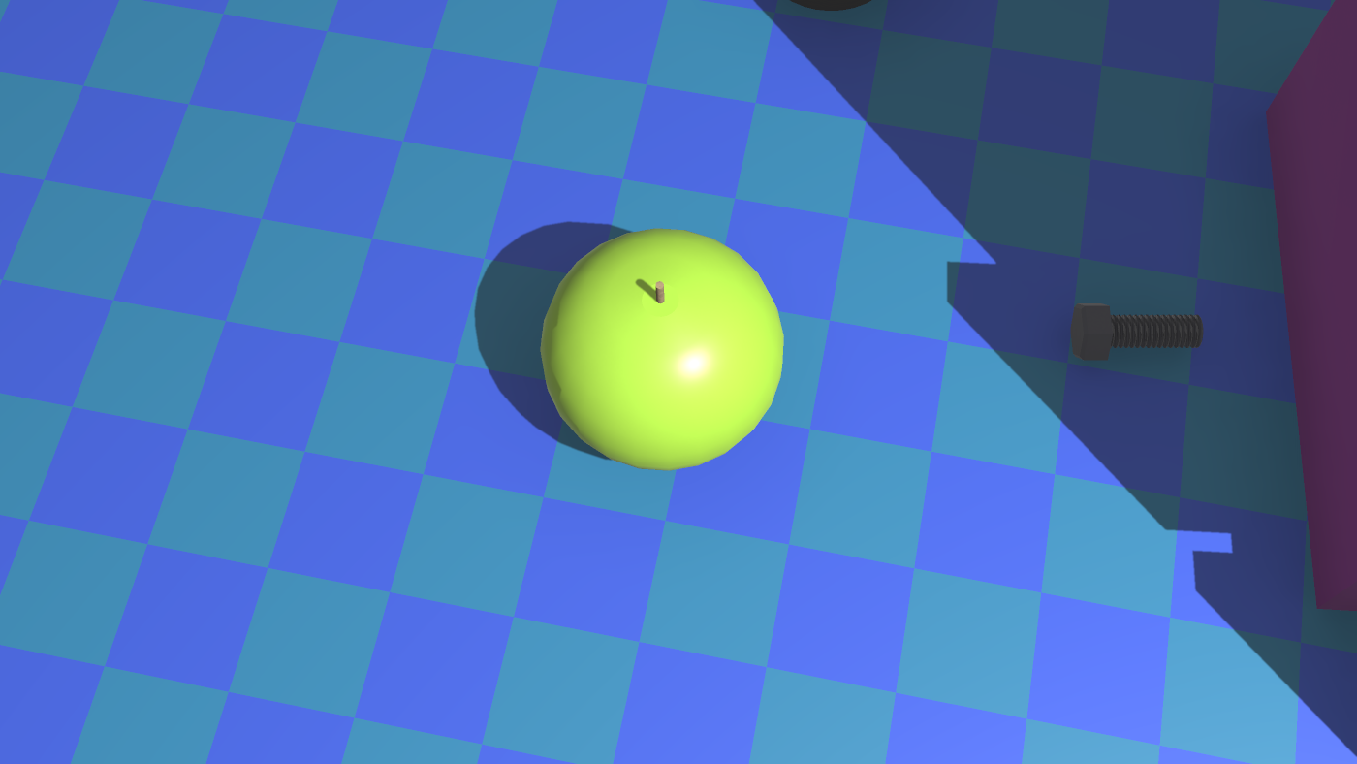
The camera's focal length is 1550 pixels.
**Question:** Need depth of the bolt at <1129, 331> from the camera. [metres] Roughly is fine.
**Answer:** 0.53

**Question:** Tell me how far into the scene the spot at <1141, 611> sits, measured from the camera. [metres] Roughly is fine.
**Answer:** 0.51

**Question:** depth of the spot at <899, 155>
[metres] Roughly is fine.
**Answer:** 0.58

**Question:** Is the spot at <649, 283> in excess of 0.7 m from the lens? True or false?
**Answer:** False.

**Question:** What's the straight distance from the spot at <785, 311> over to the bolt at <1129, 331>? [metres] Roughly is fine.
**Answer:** 0.12

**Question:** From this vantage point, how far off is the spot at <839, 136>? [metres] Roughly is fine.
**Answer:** 0.58

